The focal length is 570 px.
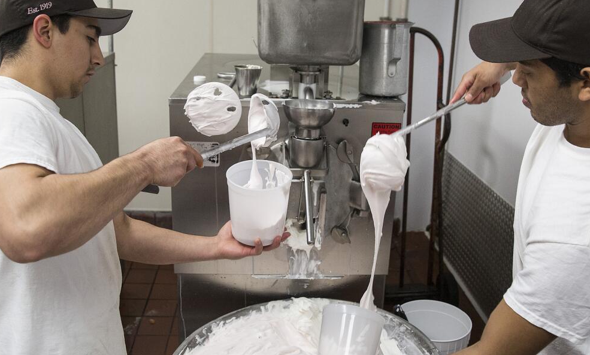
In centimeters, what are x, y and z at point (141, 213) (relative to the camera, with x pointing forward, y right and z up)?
(420, -114, -27)

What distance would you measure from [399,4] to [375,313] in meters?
2.95

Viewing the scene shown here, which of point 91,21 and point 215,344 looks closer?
point 91,21

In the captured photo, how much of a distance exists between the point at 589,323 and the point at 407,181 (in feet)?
8.31

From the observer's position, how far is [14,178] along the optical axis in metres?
1.04

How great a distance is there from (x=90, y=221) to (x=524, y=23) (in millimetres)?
969

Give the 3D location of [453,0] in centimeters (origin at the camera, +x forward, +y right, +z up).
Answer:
(385, 106, 118)

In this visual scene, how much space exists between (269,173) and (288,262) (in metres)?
0.67

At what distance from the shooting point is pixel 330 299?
2154mm

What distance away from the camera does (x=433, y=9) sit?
3.90m

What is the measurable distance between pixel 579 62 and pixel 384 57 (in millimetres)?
978

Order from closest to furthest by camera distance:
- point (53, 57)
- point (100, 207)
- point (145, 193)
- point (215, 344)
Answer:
point (100, 207) → point (53, 57) → point (215, 344) → point (145, 193)

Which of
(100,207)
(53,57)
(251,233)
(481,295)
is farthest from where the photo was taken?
(481,295)

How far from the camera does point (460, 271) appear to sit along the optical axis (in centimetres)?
363

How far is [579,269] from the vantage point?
1131 mm

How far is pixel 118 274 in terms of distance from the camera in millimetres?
1459

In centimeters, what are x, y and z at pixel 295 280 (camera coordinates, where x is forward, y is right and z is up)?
(227, 0, -42)

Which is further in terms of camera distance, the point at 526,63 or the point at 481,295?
the point at 481,295

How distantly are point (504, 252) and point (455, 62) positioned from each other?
1.47 meters

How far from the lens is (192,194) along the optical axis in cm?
213

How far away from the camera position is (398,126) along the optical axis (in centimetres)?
206

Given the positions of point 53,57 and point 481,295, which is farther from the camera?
point 481,295

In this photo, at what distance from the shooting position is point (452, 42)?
366 cm
